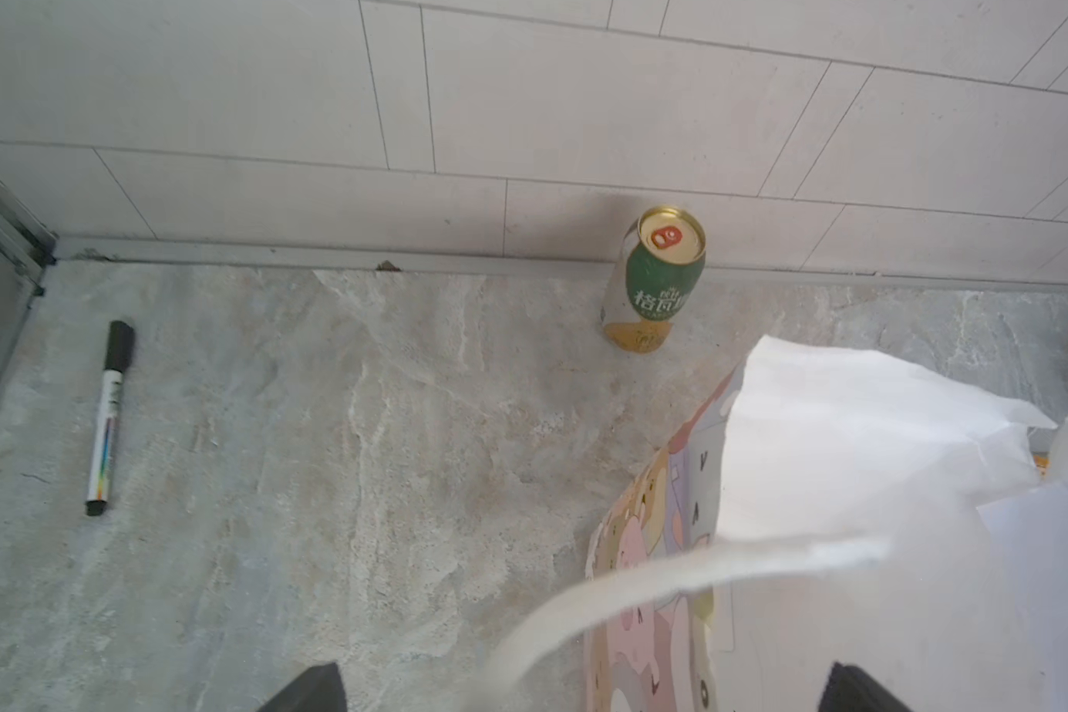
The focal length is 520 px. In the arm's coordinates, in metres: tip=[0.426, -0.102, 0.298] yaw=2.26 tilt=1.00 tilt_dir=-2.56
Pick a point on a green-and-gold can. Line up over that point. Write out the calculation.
Green-and-gold can: at (662, 257)
Spot straight below the gripper: (502, 708)
Gap right in the image ≈ 0.090 m
Gap up in the image ≈ 0.265 m
Image right, in the arm's axes = (cos(yaw), sin(yaw)) = (cos(2.26), sin(2.26)) = (-0.636, 0.772)
Image up, in the arm's axes = (-sin(yaw), cos(yaw)) = (-0.772, -0.636)
Move = gap right * image right + gap up * image up = 0.090 * (-0.636, 0.772) + 0.265 * (-0.772, -0.636) = (-0.262, -0.099) m
New position = tip + move = (0.426, -0.102) + (-0.262, -0.099) = (0.164, -0.201) m
Length of the move = sqrt((-0.262)^2 + (-0.099)^2) = 0.280 m
Lined up already (within 0.02 m)? 0.280 >= 0.02, so no
